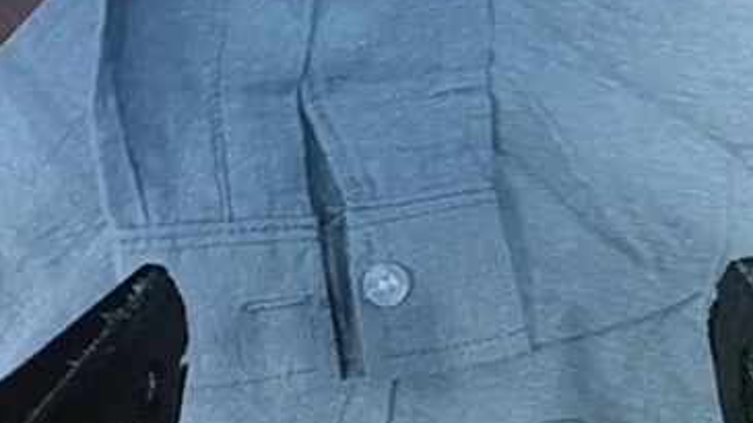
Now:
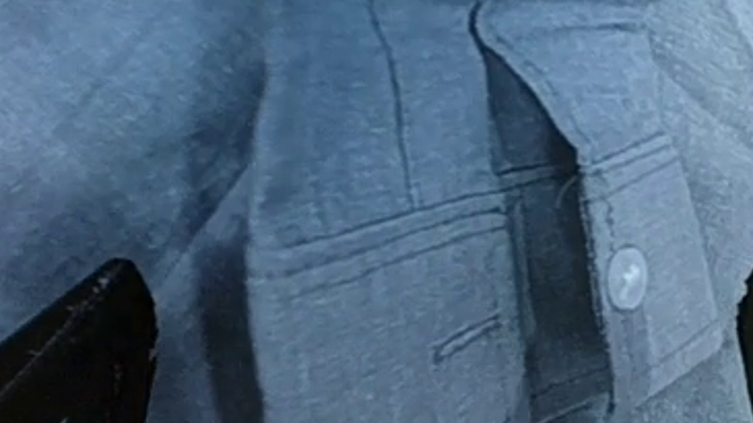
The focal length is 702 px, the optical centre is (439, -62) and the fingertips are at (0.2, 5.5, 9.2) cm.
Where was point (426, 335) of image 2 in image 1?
[229, 293]
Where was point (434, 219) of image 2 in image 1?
[241, 227]
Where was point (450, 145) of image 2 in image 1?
[263, 184]
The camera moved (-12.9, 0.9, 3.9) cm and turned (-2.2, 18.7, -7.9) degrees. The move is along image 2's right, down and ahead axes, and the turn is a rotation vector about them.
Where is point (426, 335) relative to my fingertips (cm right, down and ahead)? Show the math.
In image 1: (229, 293)
Lens distortion: too large to triangulate
Depth ≈ 11.0 cm
Right of the camera ≈ -0.2 cm
Down from the camera ≈ 7.0 cm
From the fingertips = (right, down, depth) − fingertips = (-0.2, 7.0, 11.0) − (0.2, 5.5, 9.2) = (-0.4, 1.5, 1.8) cm
Would the fingertips close on that exact spot? no
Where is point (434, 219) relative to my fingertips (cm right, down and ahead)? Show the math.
In image 1: (241, 227)
Lens distortion: too large to triangulate
Depth ≈ 12.2 cm
Right of the camera ≈ -0.1 cm
Down from the camera ≈ 5.2 cm
From the fingertips = (right, down, depth) − fingertips = (-0.1, 5.2, 12.2) − (0.2, 5.5, 9.2) = (-0.3, -0.3, 3.0) cm
Would the fingertips close on that exact spot? no
